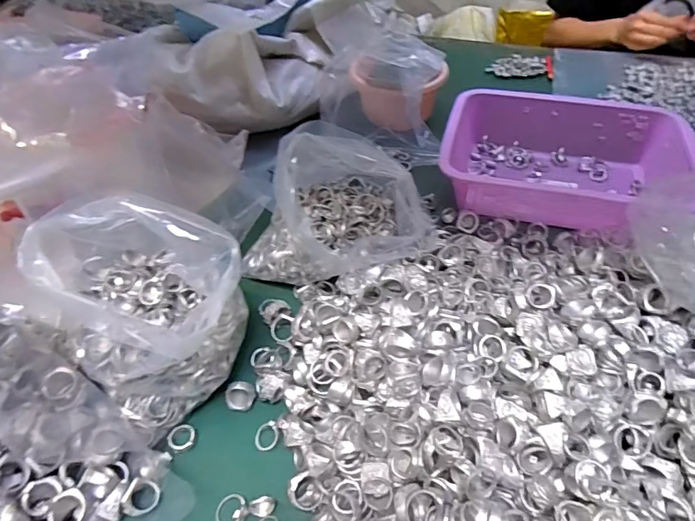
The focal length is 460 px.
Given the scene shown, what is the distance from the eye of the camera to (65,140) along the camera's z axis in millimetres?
497

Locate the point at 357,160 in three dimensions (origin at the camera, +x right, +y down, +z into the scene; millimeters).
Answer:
(11, -98, 441)

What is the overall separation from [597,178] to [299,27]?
499 mm

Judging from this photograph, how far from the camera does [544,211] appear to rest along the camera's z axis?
57.6cm

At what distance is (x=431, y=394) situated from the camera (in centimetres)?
35.1

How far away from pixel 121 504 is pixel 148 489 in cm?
2.4

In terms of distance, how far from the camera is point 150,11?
1042 millimetres

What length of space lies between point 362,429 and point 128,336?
0.626 feet

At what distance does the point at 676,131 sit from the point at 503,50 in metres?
0.43

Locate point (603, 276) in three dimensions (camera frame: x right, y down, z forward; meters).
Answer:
(0.253, 0.016, 0.435)

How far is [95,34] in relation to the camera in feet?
2.44

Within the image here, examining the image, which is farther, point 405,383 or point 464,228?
point 464,228

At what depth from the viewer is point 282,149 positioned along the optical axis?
0.42m

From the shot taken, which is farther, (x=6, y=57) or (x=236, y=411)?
(x=6, y=57)

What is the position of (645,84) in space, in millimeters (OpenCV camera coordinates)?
(535, -316, 780)

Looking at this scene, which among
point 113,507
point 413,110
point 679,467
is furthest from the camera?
point 413,110

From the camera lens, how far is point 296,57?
0.70 m

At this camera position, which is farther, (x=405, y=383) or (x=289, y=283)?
(x=289, y=283)

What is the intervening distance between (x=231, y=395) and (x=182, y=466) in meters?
0.07

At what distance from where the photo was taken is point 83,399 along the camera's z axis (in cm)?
40.3

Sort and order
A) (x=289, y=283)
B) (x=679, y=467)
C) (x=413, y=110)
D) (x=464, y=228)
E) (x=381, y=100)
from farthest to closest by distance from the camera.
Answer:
(x=381, y=100) > (x=413, y=110) > (x=464, y=228) > (x=289, y=283) > (x=679, y=467)

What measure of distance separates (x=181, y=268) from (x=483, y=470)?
0.28m

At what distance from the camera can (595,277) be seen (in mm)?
429
